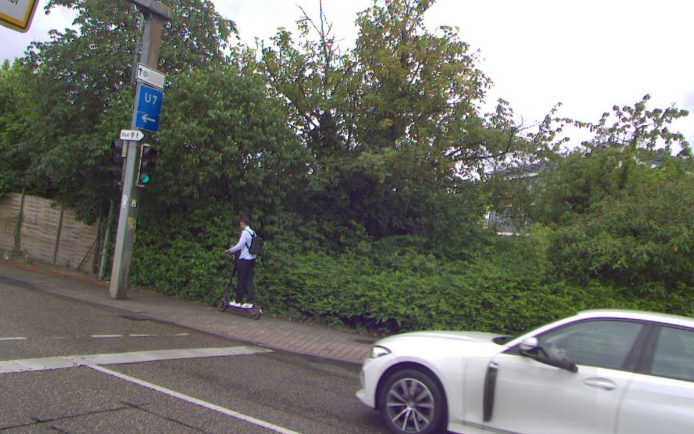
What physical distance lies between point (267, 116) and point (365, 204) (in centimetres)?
317

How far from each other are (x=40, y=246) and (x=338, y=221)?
30.4 feet

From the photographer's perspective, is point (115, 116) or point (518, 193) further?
point (518, 193)

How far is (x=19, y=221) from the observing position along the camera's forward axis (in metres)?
17.8

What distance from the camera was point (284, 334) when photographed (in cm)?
1072

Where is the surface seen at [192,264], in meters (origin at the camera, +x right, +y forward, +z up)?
(-3.51, 13.25, -1.06)

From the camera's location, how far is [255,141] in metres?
12.1

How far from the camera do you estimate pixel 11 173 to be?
60.8 feet

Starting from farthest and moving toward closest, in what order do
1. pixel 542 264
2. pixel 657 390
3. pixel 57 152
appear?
pixel 57 152, pixel 542 264, pixel 657 390

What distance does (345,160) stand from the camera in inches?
538

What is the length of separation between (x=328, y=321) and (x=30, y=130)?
11248 millimetres

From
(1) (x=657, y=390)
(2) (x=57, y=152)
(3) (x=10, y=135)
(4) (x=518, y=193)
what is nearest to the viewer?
(1) (x=657, y=390)

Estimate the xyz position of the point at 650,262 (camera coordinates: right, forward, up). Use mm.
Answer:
(6119, 11269, -876)

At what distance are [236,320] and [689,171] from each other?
39.5 ft

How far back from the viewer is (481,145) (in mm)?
15870

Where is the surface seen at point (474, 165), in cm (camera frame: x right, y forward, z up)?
(417, 1871, 161)

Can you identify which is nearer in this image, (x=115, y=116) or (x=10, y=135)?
(x=115, y=116)

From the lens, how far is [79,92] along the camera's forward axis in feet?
50.2

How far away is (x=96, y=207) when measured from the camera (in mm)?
15372

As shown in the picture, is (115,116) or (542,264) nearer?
(542,264)

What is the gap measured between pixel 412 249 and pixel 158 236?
6262mm

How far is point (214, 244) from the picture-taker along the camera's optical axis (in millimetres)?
13216

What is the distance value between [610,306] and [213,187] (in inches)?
351
